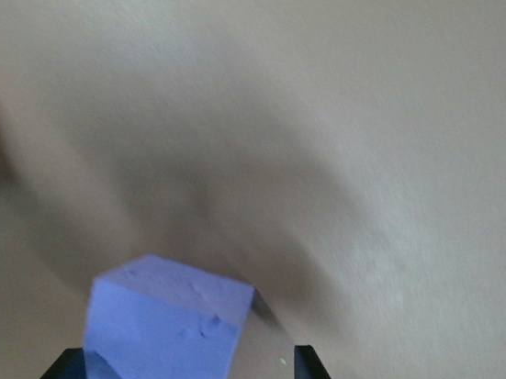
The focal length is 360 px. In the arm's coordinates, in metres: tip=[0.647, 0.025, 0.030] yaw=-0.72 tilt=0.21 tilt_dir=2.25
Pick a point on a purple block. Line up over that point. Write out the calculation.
Purple block: at (165, 352)
Where the gripper would land: (191, 350)
Offset right in the picture ≈ -0.001 m
Offset up in the picture ≈ 0.012 m
Picture right, in the arm's axes = (cos(yaw), sin(yaw)) = (cos(-0.72), sin(-0.72)) = (0.752, -0.659)
Picture up, in the arm's axes = (-sin(yaw), cos(yaw)) = (0.659, 0.752)
Move = offset right * picture right + offset up * picture up = -0.001 * (0.752, -0.659) + 0.012 * (0.659, 0.752) = (0.007, 0.010) m
Target = tip + move = (0.647, 0.025) + (0.007, 0.010) = (0.654, 0.035) m
Length of the move = sqrt(0.007^2 + 0.010^2) = 0.012 m
Lined up already (within 0.02 m)? 0.012 < 0.02, so yes
